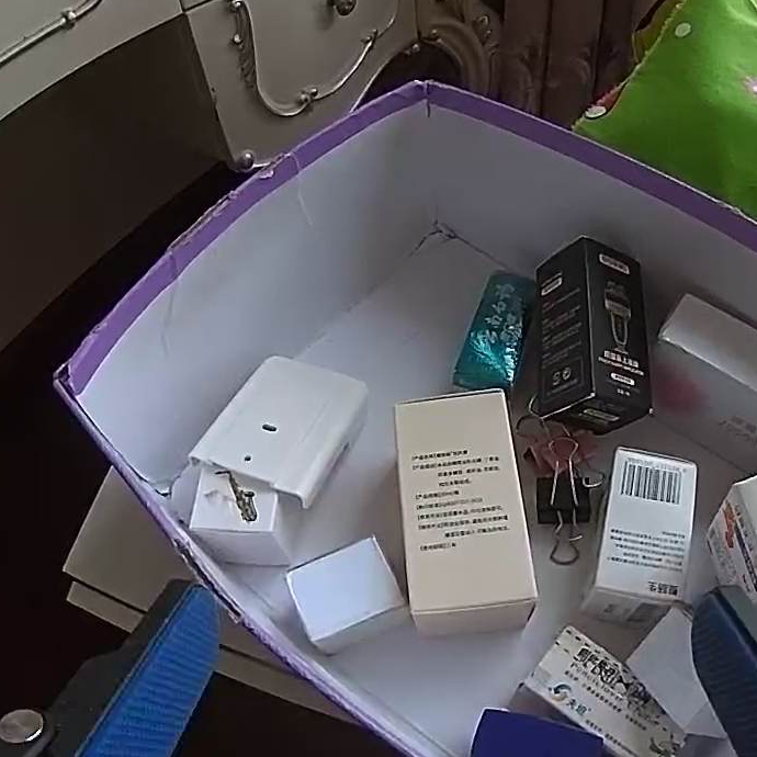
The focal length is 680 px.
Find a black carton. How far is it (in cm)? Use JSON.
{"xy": [591, 331], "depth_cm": 29.8}
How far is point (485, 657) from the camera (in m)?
0.289
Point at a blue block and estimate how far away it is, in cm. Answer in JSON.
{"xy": [535, 745], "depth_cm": 23.5}
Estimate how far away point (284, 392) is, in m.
0.325
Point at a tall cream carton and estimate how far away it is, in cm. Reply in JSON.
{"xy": [465, 509], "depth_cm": 27.5}
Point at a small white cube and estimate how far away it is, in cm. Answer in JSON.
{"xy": [346, 592], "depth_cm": 26.9}
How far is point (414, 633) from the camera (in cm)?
29.3
